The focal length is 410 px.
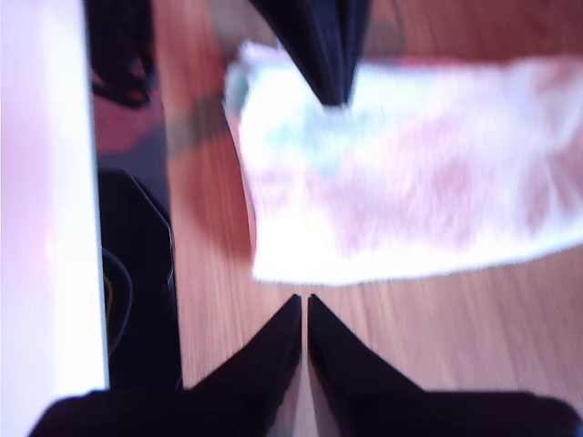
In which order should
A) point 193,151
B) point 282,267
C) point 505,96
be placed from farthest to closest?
point 505,96 → point 193,151 → point 282,267

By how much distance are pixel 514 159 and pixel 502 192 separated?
0.03 metres

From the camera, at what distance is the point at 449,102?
0.789ft

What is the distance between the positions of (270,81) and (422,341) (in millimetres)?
158

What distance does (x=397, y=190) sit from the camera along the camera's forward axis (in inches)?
8.78

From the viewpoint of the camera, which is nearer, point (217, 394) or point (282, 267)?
point (217, 394)

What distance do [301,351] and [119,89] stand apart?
0.582 feet

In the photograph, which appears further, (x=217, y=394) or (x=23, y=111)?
(x=23, y=111)

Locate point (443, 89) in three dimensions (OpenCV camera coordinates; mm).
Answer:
(84, -76, 239)

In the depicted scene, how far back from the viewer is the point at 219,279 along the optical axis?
20.2 centimetres

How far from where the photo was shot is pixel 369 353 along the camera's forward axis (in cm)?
9.2

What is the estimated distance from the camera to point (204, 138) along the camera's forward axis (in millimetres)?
218

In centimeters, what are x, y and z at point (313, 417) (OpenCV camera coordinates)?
(0.8, 9.3, 19.6)

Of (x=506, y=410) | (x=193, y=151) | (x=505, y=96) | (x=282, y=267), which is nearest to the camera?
(x=506, y=410)

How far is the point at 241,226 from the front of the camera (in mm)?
211

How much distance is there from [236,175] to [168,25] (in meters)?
0.09

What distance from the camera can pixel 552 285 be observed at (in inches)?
9.88

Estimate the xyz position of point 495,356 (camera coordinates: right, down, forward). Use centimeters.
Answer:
(10.9, 7.5, 22.9)

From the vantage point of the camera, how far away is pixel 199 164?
0.703 feet

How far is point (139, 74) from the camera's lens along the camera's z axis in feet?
0.74

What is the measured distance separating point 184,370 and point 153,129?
0.12m

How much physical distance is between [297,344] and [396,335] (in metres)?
0.12
